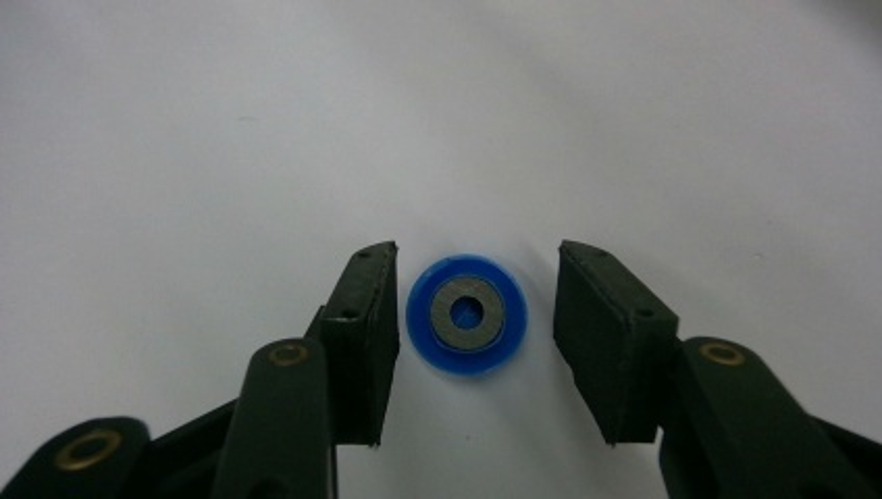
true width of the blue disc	1.1 inches
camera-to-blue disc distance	4.2 inches
